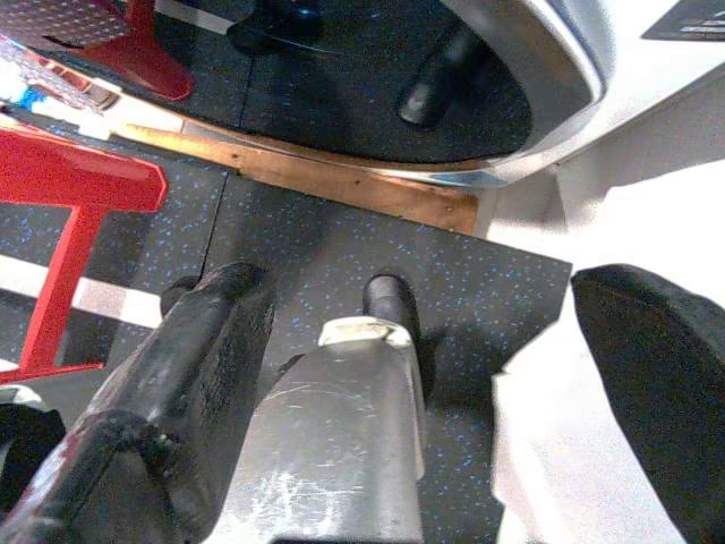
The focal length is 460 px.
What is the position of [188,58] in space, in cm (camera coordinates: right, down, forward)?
(-22.5, -26.9, 58.9)

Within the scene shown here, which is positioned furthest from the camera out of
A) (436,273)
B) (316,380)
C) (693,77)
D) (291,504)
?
(436,273)

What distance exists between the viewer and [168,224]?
0.638m

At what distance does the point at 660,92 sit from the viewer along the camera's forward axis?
27.5 cm

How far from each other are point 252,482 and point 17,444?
0.890ft

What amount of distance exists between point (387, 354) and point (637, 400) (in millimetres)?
181

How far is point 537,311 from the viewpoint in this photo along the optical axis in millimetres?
622

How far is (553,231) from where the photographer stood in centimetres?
75.6

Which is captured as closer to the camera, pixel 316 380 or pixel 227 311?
pixel 227 311

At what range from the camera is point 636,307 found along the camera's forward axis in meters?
0.078

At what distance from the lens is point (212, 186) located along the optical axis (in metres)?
0.633

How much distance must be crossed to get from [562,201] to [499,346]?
0.280 metres

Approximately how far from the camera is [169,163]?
637 mm

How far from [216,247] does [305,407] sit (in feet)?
1.660

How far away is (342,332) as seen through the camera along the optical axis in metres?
0.288

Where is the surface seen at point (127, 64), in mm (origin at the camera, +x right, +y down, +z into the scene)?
(-254, -219, 493)

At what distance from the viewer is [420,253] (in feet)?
2.052

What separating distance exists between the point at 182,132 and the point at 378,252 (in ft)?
1.173

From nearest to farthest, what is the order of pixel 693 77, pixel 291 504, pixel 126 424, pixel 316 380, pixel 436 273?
pixel 126 424 < pixel 291 504 < pixel 316 380 < pixel 693 77 < pixel 436 273

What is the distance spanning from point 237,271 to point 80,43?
0.389 meters

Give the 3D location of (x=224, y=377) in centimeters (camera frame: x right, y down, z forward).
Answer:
(-2.1, 1.6, 6.8)

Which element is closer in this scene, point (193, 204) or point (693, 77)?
point (693, 77)
